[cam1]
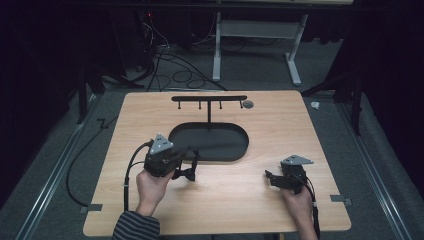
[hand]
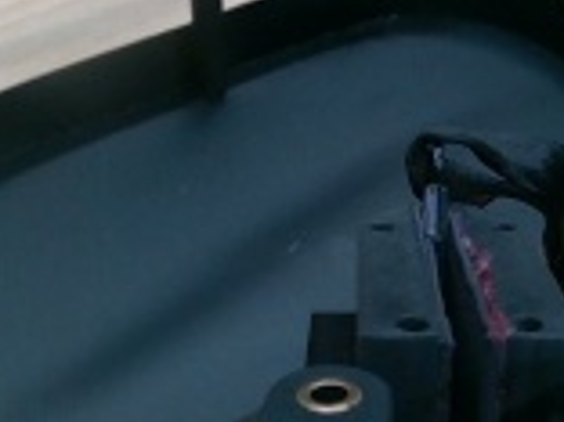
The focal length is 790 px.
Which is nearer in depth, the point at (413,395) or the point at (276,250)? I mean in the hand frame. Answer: In the comparison between the point at (413,395) and the point at (276,250), the closer to the camera is the point at (413,395).
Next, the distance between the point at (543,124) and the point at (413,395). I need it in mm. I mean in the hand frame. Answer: Straight-line distance, the point at (543,124) to the point at (413,395): 267 mm.
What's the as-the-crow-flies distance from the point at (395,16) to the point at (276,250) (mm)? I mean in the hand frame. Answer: The actual distance between the point at (395,16) and the point at (276,250) is close to 144 mm.
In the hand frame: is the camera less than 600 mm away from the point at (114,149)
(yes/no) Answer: yes
